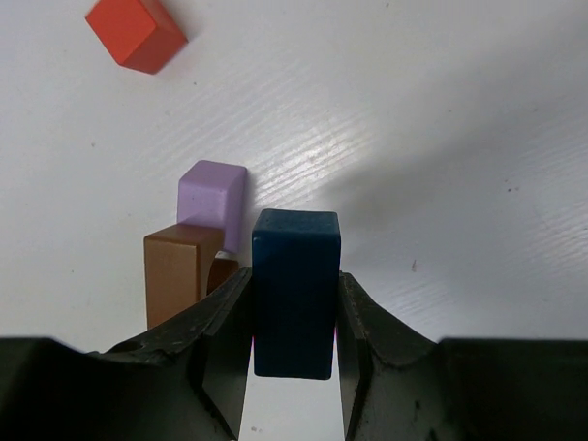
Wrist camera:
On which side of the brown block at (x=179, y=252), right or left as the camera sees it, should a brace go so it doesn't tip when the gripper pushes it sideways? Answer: left
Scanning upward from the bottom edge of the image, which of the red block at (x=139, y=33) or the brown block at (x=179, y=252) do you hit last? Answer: the red block
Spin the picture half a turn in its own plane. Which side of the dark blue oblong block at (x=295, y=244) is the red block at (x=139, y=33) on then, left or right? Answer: right
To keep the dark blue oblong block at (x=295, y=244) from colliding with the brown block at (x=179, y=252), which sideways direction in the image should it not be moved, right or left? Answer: left
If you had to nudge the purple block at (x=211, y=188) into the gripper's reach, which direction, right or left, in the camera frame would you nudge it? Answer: right
